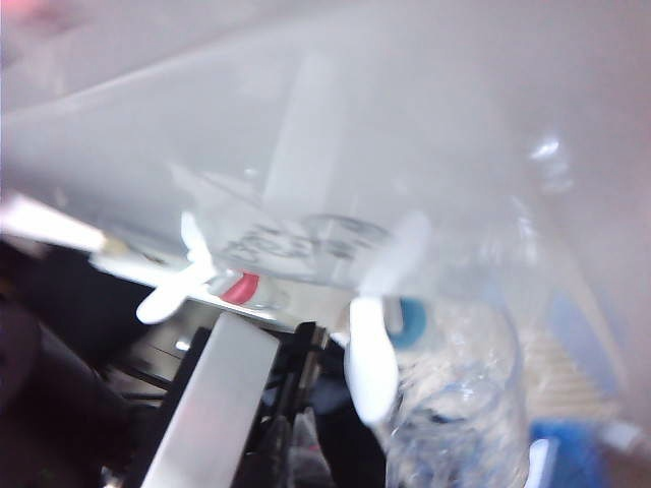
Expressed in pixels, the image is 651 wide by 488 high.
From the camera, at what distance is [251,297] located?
0.259 metres

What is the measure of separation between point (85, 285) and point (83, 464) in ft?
2.647

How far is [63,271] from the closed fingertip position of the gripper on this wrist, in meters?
0.949

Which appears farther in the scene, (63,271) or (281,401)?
(63,271)

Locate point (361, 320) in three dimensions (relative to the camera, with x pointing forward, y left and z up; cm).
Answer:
(17.5, -1.1, -3.0)

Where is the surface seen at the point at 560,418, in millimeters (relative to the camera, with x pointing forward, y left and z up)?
(311, -154, -118)

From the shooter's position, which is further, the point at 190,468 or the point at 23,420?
the point at 23,420

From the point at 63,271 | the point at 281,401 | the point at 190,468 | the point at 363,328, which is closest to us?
the point at 190,468

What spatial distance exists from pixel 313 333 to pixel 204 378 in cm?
11.8

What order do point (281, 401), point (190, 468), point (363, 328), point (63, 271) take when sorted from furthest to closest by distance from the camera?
point (63, 271) → point (281, 401) → point (363, 328) → point (190, 468)

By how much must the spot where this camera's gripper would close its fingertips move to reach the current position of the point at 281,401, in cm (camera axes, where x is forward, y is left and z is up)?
(12.9, 1.5, -4.0)

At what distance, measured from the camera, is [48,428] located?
0.192 metres

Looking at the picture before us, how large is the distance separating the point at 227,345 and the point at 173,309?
4.31 inches

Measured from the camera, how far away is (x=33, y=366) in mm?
189

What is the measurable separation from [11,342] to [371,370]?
153mm

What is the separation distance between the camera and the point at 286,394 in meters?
0.228

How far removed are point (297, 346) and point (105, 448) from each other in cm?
10.1

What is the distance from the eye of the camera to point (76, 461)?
0.662 feet

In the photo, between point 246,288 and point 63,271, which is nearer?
point 246,288

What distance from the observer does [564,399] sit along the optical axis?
31.4 cm

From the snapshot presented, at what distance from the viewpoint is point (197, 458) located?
12.6 centimetres

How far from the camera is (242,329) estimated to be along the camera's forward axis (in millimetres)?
155

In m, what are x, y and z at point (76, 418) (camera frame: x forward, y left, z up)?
(0.204, 0.112, -0.077)

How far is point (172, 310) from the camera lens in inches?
9.72

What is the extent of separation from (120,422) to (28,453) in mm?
45
